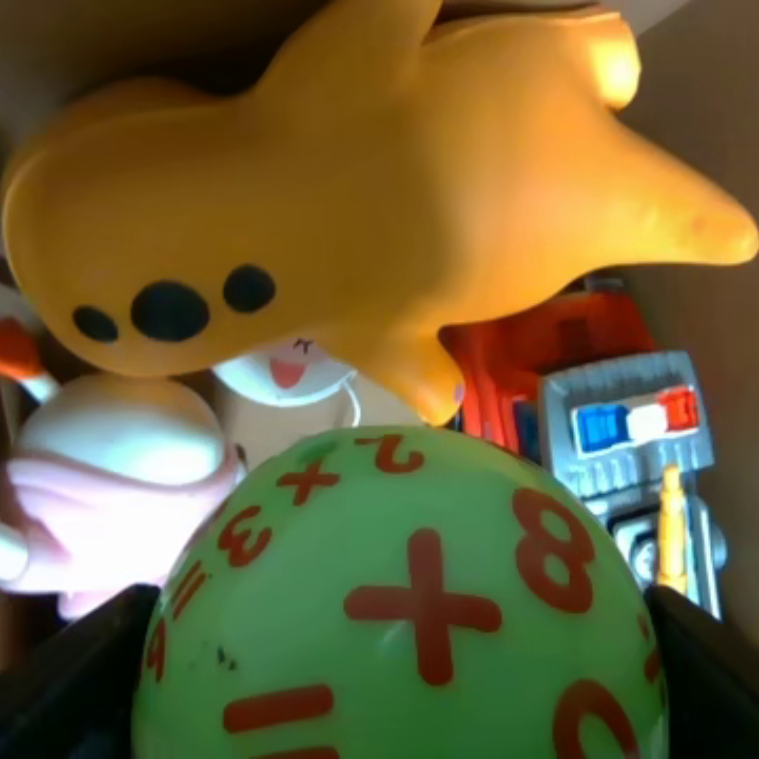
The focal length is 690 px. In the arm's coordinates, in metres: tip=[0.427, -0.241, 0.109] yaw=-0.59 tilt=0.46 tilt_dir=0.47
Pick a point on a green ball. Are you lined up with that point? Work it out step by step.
Green ball: pixel (399, 614)
Where the gripper would land: (383, 623)
Gap right in the picture ≈ -0.006 m, ignoring height (the point only appears right of the landing spot because of the viewpoint)
Gap up in the picture ≈ 0.012 m
Picture right, in the arm's axes = (cos(yaw), sin(yaw)) = (cos(-0.59), sin(-0.59)) = (0.831, -0.556)
Picture up, in the arm's axes = (-sin(yaw), cos(yaw)) = (0.556, 0.831)
Move = gap right * picture right + gap up * picture up = -0.006 * (0.831, -0.556) + 0.012 * (0.556, 0.831) = (0.002, 0.013) m
Target = tip + move = (0.427, -0.241) + (0.002, 0.013) = (0.429, -0.228) m
Length of the move = sqrt(0.002^2 + 0.013^2) = 0.013 m
Lined up (within 0.02 m)? 0.013 < 0.02, so yes
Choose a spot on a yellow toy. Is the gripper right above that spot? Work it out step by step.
Yellow toy: pixel (357, 207)
Where the gripper would land: (383, 623)
Gap right in the picture ≈ 0.003 m
Gap up in the picture ≈ 0.064 m
Picture right, in the arm's axes = (cos(yaw), sin(yaw)) = (cos(-0.59), sin(-0.59)) = (0.831, -0.556)
Picture up, in the arm's axes = (-sin(yaw), cos(yaw)) = (0.556, 0.831)
Move = gap right * picture right + gap up * picture up = 0.003 * (0.831, -0.556) + 0.064 * (0.556, 0.831) = (0.038, 0.052) m
Target = tip + move = (0.427, -0.241) + (0.038, 0.052) = (0.465, -0.189) m
Length of the move = sqrt(0.038^2 + 0.052^2) = 0.064 m
Lined up (within 0.02 m)? 0.064 >= 0.02, so no
